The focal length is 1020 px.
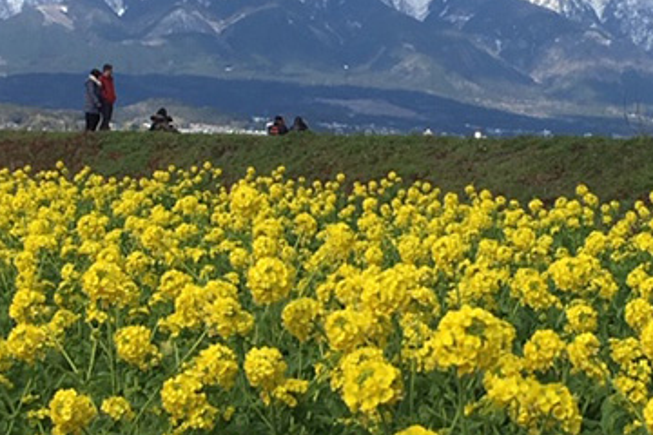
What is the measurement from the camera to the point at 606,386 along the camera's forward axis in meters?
6.56

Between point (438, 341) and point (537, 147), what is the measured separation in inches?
1020

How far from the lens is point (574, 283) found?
8312mm

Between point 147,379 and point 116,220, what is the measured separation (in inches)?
430

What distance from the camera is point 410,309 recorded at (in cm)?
661

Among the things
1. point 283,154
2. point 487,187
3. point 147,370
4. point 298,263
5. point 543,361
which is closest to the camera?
point 543,361

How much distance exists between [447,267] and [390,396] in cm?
503

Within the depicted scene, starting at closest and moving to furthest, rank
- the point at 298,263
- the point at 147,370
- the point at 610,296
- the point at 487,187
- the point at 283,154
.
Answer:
the point at 147,370, the point at 610,296, the point at 298,263, the point at 487,187, the point at 283,154

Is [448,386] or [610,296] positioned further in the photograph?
[610,296]

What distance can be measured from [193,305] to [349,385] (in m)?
2.41

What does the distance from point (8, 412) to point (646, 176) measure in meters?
21.7

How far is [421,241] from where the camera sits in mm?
11785

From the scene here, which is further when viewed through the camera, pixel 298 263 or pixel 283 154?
pixel 283 154

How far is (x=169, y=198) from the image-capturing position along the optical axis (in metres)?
22.4

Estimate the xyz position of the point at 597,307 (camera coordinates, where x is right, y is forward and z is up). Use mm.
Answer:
(2463, 9137, -818)

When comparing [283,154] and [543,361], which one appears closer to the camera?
[543,361]

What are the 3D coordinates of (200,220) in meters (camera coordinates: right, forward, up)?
(-1.94, 15.99, -0.04)

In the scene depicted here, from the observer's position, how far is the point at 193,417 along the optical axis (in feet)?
17.6

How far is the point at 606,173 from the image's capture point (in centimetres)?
2711

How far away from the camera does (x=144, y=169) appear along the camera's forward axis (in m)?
34.2

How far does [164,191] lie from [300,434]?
16.9 m

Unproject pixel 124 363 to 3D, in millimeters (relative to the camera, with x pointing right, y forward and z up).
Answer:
(-1542, 7990, -1117)

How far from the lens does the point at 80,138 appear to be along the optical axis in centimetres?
3833
